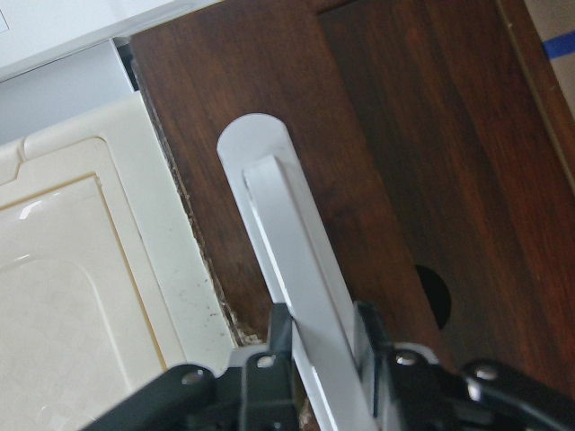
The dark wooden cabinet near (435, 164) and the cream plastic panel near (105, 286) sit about 183 millimetres from each other.
